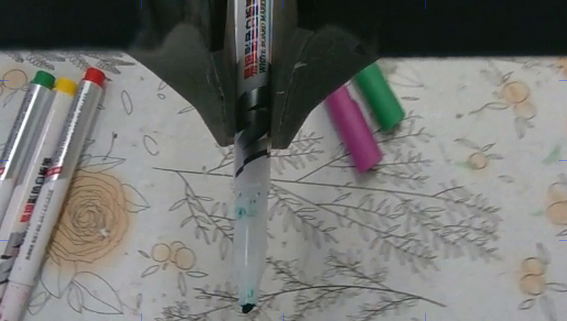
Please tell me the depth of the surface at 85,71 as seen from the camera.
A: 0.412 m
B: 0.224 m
B
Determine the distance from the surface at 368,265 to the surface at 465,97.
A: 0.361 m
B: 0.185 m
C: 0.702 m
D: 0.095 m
D
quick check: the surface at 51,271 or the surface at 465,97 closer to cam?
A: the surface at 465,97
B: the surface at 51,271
B
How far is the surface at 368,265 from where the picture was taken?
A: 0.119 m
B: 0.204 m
B
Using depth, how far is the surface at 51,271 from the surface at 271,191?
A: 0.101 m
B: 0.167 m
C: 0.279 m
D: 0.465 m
A
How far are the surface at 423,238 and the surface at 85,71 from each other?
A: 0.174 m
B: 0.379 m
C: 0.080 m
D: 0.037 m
A
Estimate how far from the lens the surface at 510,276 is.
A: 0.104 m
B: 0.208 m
B
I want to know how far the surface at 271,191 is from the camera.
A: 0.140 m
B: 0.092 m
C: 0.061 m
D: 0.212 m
D
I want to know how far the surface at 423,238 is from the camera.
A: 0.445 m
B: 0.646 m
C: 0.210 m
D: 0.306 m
C
